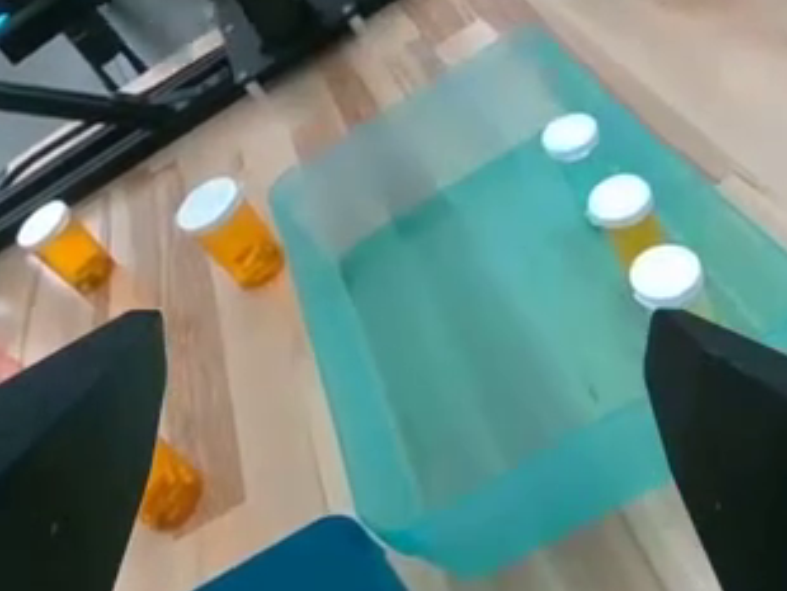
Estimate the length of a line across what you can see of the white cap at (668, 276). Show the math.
Physical size ≈ 2.6 cm
Edges: (630, 276), (701, 276)
Apparent size = 701 − 630 = 71 px
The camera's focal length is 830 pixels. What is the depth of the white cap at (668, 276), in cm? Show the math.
Distance = focal length × physical size / apparent size = 830 × 2.6 / 71 = 30.4 cm
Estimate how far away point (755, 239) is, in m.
0.311
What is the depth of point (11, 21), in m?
1.157
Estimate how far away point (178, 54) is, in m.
0.892
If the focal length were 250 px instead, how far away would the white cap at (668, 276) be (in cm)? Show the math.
Distance = focal length × physical size / apparent size = 250 × 2.6 / 71 = 9.2 cm
